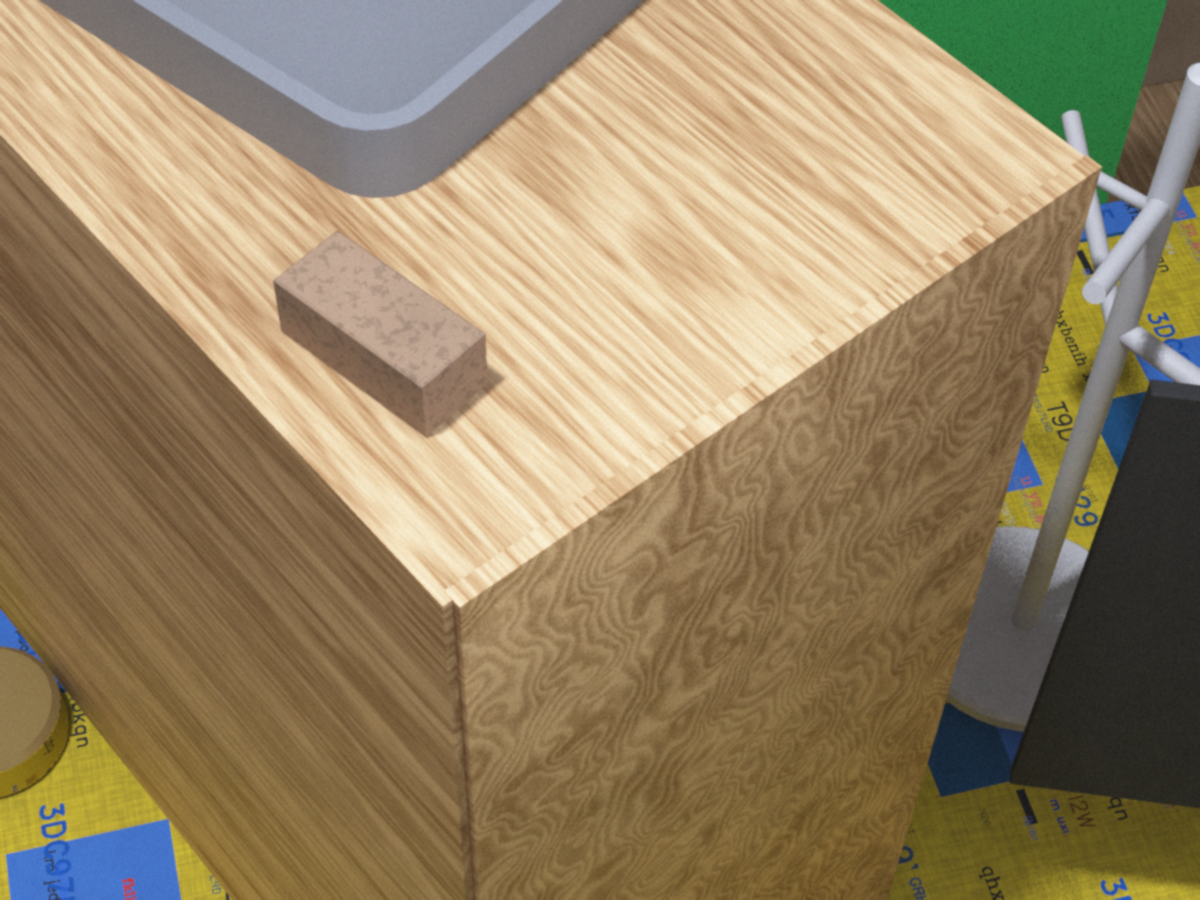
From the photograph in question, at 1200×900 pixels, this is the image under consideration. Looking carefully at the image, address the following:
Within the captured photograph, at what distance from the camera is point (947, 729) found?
1.273 metres

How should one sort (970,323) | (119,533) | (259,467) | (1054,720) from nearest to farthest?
(259,467) → (970,323) → (119,533) → (1054,720)

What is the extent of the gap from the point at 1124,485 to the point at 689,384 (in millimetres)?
287

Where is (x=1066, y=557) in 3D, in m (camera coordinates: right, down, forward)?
(0.288, 0.066, 1.330)

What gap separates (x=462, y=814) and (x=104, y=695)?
498 millimetres

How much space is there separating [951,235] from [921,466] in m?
0.117

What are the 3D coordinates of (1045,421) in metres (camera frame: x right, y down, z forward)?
(0.291, -0.019, 1.410)

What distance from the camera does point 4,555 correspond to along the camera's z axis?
1.193 metres

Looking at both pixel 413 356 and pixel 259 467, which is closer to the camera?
pixel 413 356

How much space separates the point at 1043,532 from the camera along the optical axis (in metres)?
1.221

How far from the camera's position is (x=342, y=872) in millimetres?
930

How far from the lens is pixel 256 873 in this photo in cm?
109.7

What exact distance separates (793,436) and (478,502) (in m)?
0.117

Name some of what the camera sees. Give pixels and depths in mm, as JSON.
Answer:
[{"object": "box", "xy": [381, 332], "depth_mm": 650}]

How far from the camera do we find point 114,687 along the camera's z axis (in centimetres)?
113.8

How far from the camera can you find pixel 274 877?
1.064 m

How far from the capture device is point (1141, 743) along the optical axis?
3.445ft

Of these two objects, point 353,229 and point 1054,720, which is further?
point 1054,720
